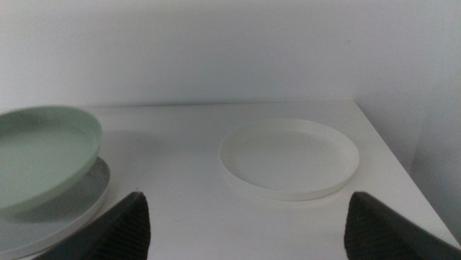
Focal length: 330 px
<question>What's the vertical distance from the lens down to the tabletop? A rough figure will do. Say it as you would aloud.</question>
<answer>twenty-six centimetres</answer>
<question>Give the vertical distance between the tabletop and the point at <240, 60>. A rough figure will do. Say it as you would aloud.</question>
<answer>eight centimetres</answer>
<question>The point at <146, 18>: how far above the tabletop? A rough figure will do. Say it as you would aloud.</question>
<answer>sixteen centimetres</answer>
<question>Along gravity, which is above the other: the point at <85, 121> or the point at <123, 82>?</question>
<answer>the point at <85, 121></answer>
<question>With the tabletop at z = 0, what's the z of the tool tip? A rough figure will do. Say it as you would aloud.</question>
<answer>eighteen centimetres</answer>
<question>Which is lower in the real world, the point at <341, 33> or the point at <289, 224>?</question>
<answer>the point at <289, 224></answer>
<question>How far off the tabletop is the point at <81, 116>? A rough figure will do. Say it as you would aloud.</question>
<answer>eight centimetres</answer>
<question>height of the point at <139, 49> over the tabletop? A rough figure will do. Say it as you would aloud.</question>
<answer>eleven centimetres</answer>
